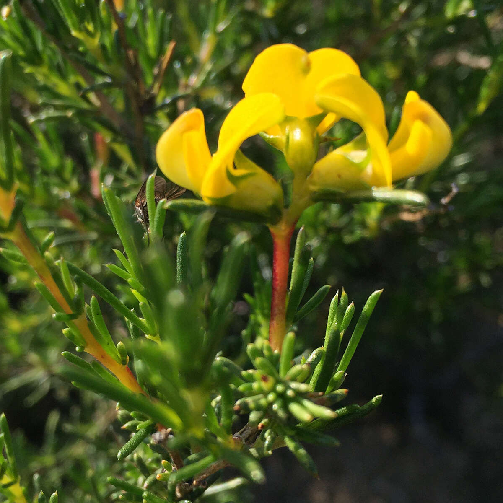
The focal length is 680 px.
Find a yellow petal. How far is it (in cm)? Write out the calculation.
Position in the image: (296, 75)
Opposite edges: (243, 83), (357, 66)
Size in the image = √((357 - 243)² + (83 - 66)²) = 115 px
Physical size ≈ 1.1 cm
Depth = focal length · physical size / size in the image = 680 · 1.1 / 115 = 6.5 cm
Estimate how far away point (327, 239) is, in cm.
12.1
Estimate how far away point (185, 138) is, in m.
0.064
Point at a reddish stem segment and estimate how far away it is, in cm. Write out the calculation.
Position in the image: (279, 285)
Opposite edges: (275, 349), (282, 228)
Size in the image = √((282 - 275)² + (349 - 228)²) = 121 px
Physical size ≈ 1.2 cm
Depth = focal length · physical size / size in the image = 680 · 1.2 / 121 = 6.7 cm
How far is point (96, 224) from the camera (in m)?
0.110
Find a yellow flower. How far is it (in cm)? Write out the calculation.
Position in the image: (299, 132)
Opposite edges: (156, 152), (442, 118)
Size in the image = √((442 - 156)² + (152 - 118)²) = 288 px
Physical size ≈ 2.8 cm
Depth = focal length · physical size / size in the image = 680 · 2.8 / 288 = 6.6 cm
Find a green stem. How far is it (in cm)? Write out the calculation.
Position in the image: (67, 309)
Opposite edges: (12, 230), (142, 393)
Size in the image = √((142 - 12)² + (393 - 230)²) = 208 px
Physical size ≈ 2.2 cm
Depth = focal length · physical size / size in the image = 680 · 2.2 / 208 = 7.2 cm
